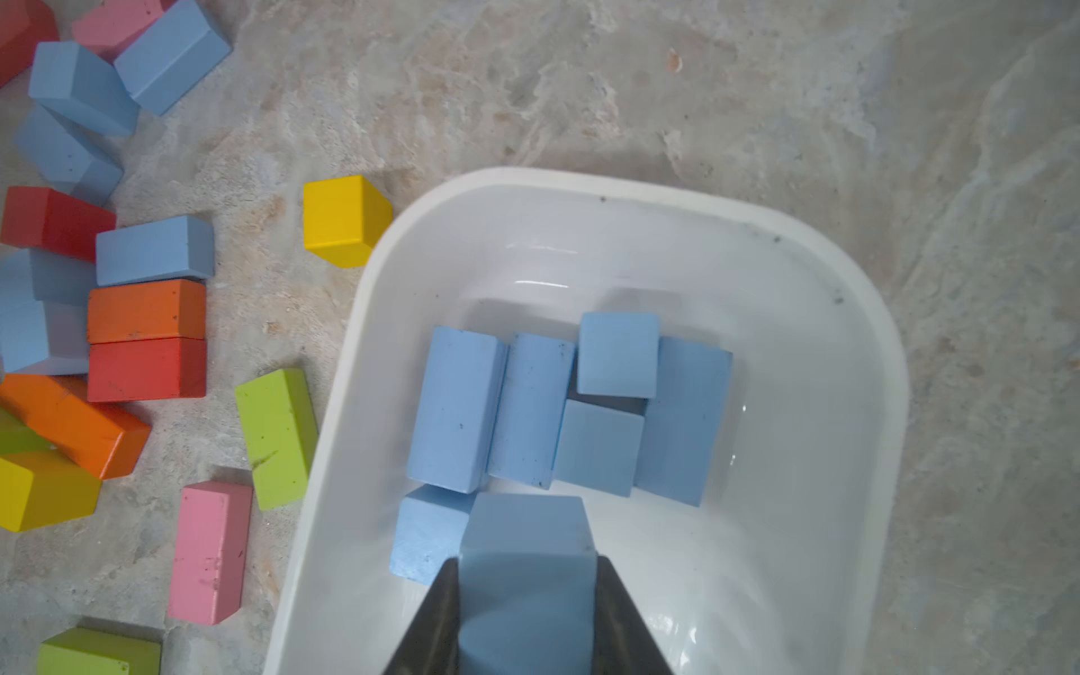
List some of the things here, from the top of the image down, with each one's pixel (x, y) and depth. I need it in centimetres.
1. yellow block: [345, 219]; 17.6 cm
2. orange block: [172, 308]; 20.5 cm
3. red block: [167, 368]; 20.3 cm
4. green block: [277, 415]; 19.1 cm
5. pink block: [206, 588]; 19.1 cm

